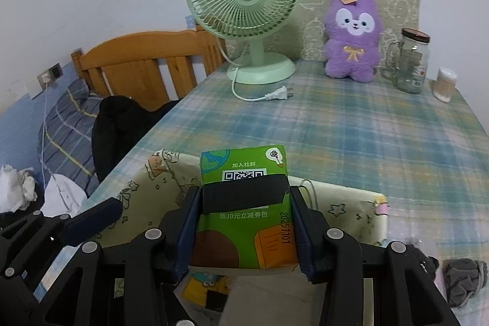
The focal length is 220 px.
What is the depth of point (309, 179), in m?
0.27
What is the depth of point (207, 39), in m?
0.60
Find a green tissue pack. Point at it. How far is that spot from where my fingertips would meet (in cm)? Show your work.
Where the fingertips would meet: at (245, 197), depth ~ 12.9 cm
Green tissue pack: at (245, 194), depth ~ 10.8 cm
Forward = object depth - fingertip depth = 10.8 - 12.9 = -2.1 cm
Right of the fingertips ~ 0.0 cm
Down from the fingertips ~ -0.7 cm
Total distance = sqrt(forward**2 + right**2 + down**2) = sqrt((-2.1)**2 + 0.0**2 + (-0.7)**2) = 2.2 cm
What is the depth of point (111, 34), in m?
0.76
